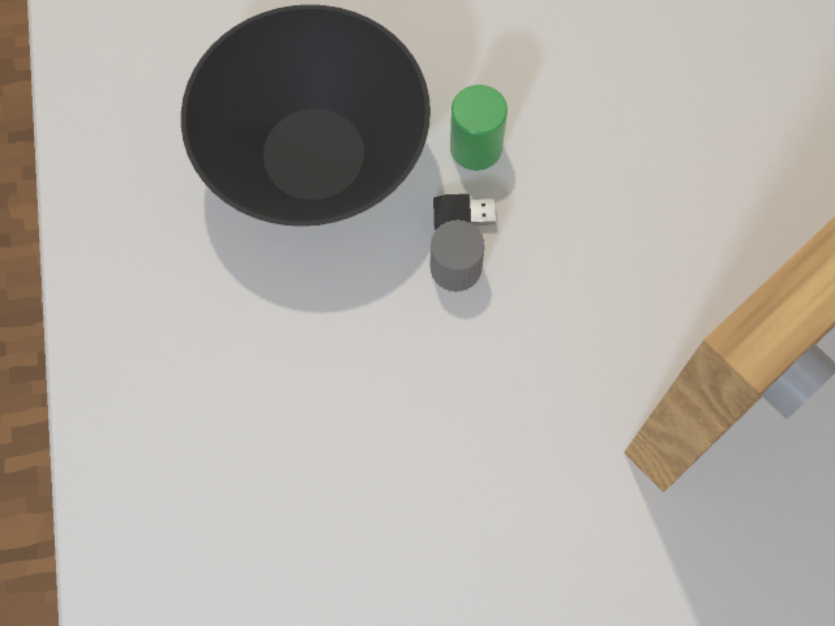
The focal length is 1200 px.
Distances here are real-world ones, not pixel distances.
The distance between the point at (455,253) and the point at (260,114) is 12.2 cm.
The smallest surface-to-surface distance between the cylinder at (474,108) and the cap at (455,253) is 3.9 cm.
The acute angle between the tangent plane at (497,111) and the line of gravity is 89°.
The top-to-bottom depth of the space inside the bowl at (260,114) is 4.1 cm.
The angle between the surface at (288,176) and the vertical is 90°.
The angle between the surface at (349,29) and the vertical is 29°.
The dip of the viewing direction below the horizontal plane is 71°.
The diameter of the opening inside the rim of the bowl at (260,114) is 10.7 cm.
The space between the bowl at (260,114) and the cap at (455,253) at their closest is 2.7 cm.
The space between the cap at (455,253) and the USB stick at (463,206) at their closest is 0.5 cm.
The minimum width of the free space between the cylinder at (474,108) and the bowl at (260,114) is 1.3 cm.
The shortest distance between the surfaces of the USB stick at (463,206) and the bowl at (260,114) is 2.7 cm.
